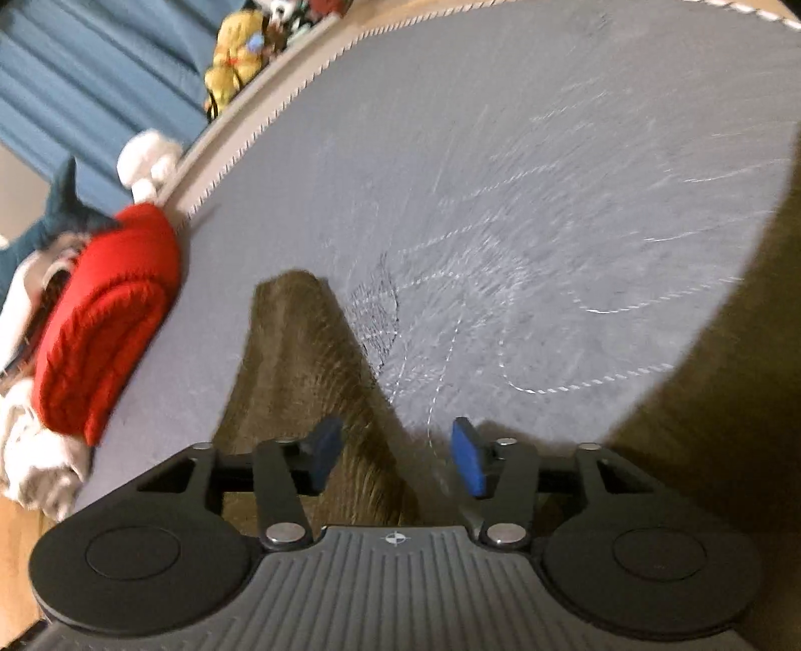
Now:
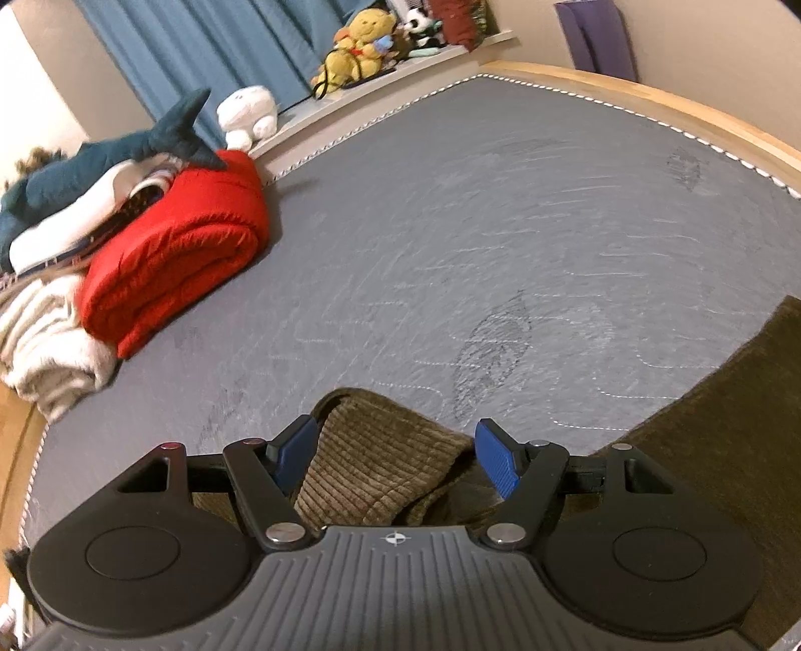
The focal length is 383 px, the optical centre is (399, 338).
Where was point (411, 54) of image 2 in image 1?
[288, 42]
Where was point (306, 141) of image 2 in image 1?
[207, 167]
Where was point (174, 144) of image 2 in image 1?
[66, 222]
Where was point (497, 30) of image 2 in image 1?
out of view
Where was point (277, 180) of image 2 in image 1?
[191, 217]
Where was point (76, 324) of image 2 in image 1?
[41, 426]
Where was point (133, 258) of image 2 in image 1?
[56, 348]
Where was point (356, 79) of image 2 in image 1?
[238, 88]
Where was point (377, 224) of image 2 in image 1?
[255, 230]
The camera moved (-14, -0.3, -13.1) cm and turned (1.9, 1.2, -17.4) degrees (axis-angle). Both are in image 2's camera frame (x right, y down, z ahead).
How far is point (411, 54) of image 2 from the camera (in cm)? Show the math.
Match in image 1: (288, 42)
Lens distortion: too large to triangulate
Estimated depth ≈ 121.0 cm
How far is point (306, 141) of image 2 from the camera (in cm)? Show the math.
Match in image 1: (207, 167)
Lens distortion: too large to triangulate
Estimated depth ≈ 123.2 cm
